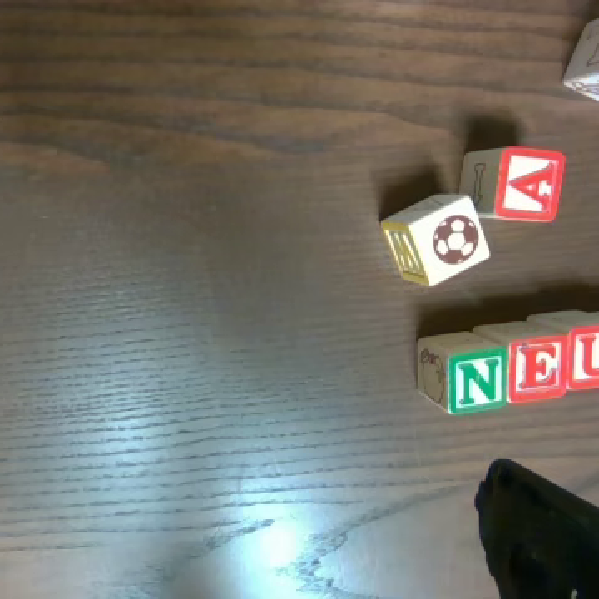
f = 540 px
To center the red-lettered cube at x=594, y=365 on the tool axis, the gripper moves 6.9 inches to the right and 2.5 inches down.
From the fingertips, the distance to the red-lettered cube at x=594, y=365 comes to 9.2 inches.
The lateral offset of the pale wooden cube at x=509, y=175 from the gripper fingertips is 4.9 inches to the right.
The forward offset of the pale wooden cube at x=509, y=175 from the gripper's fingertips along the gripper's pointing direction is 6.3 inches.
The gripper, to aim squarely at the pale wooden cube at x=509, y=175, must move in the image up.
